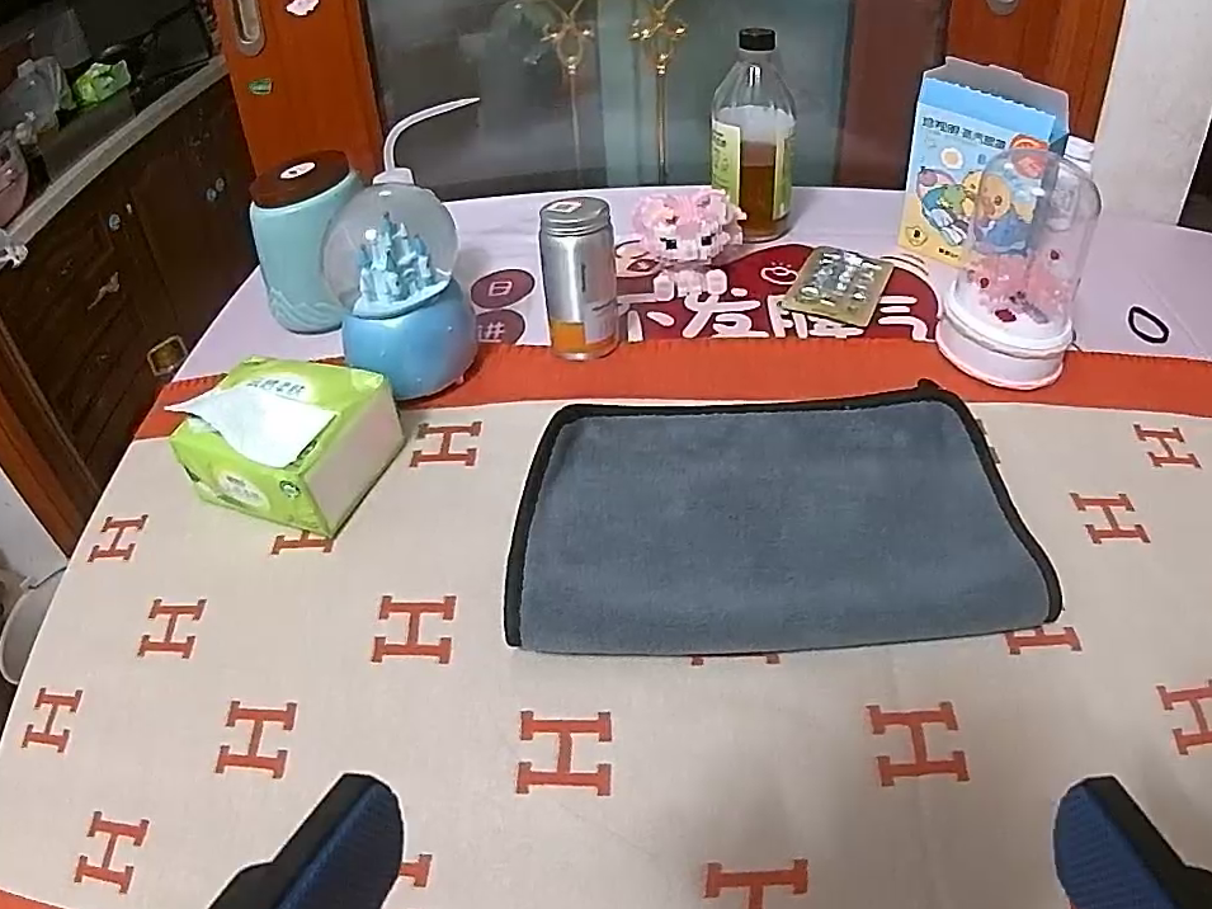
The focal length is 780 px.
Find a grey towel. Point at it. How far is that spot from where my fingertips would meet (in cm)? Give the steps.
Where the fingertips would meet: at (719, 765), depth ≈ 13.1 cm
Grey towel: at (769, 521), depth ≈ 44.8 cm
Forward = object depth - fingertip depth = 44.8 - 13.1 = 31.7 cm
Right of the fingertips ≈ 2.8 cm
Down from the fingertips ≈ -5.8 cm
Distance = √(forward² + right² + down²) = √(31.7² + 2.8² + (-5.8)²) = 32.3 cm
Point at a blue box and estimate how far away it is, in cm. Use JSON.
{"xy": [980, 128], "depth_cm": 55.8}
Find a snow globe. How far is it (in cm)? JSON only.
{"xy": [401, 305], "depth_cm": 48.0}
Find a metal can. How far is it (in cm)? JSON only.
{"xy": [580, 278], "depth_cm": 50.9}
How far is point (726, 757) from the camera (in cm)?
36.7
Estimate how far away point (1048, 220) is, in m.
0.46
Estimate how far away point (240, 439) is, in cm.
41.0
